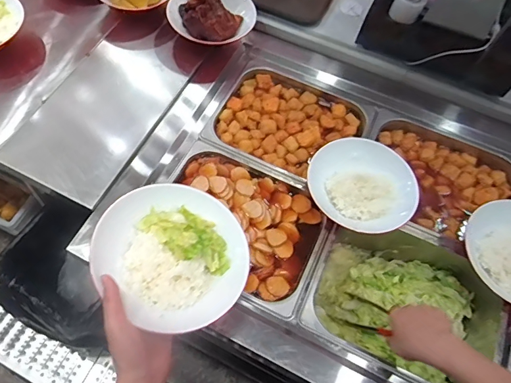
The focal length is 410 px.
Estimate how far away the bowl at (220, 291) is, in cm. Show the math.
Edges: (89, 259), (249, 259)
True size ≈ 20.4 cm
Apparent size = 249 - 89 = 160 px
Distance = focal length · true size / apparent size = 410 · 20.4 / 160 = 52.3 cm
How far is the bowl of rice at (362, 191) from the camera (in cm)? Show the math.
Edges: (307, 185), (418, 185)
True size ≈ 20.7 cm
Apparent size = 418 - 307 = 111 px
Distance = focal length · true size / apparent size = 410 · 20.7 / 111 = 76.5 cm
